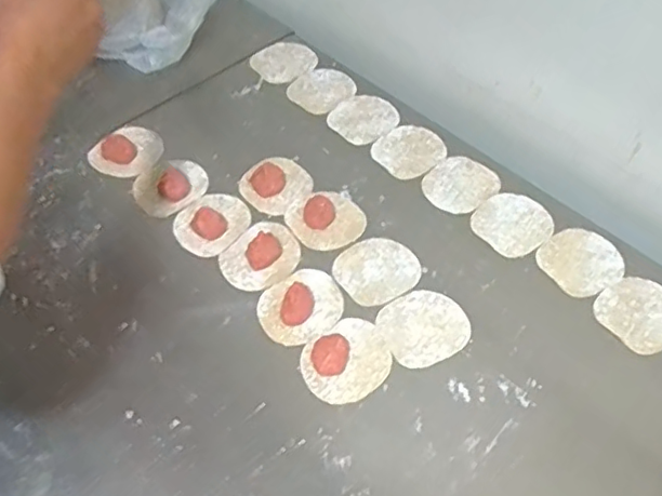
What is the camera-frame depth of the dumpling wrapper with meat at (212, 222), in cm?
70.4
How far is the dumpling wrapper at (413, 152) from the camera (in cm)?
78.1
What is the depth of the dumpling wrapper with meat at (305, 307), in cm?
64.3
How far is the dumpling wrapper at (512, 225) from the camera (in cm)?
71.4
